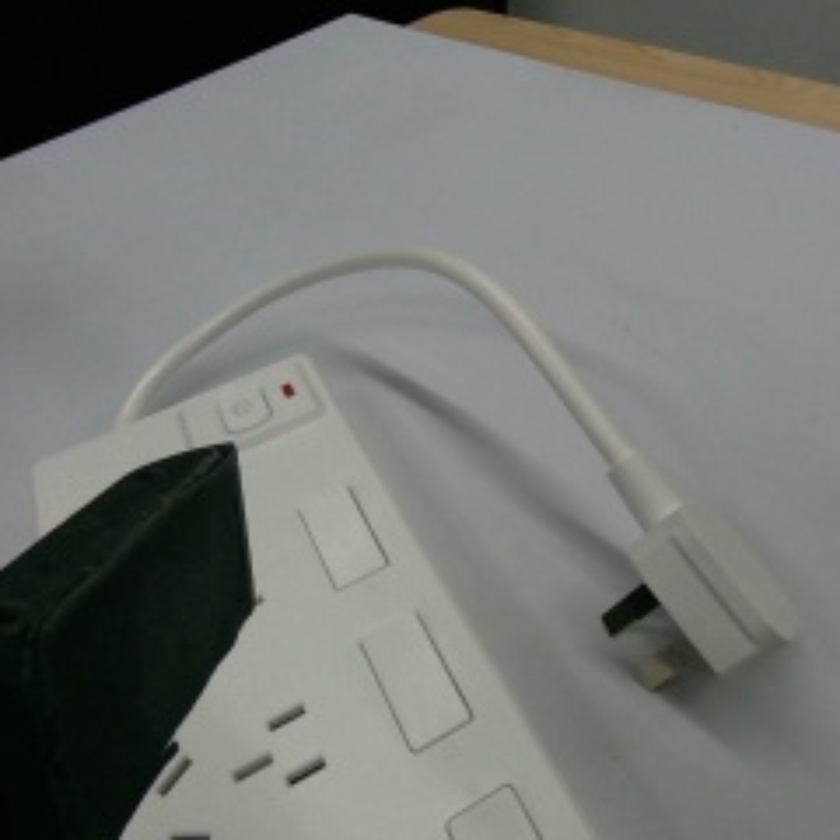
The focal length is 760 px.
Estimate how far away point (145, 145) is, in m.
0.421
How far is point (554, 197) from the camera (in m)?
0.340
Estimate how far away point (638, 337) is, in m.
0.267
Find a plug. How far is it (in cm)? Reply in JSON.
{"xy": [708, 582], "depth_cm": 15.6}
